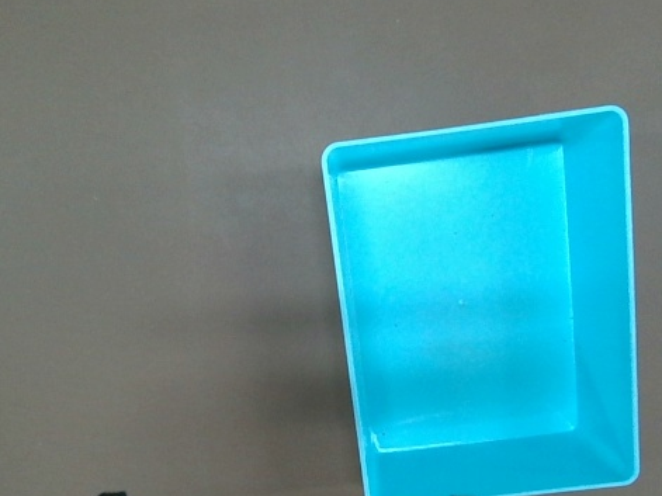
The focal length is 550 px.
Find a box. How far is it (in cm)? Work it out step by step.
Pixel: (495, 479)
Edges: (343, 330), (635, 293)
Size in the image = sqrt((635 - 343)^2 + (330 - 293)^2) = 294 px
True size: about 26.1 cm
Depth = focal length * true size / size in the image = 550 * 26.1 / 294 = 48.8 cm
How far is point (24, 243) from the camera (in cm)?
53.7
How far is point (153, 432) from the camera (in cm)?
57.1
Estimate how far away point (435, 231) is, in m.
0.53
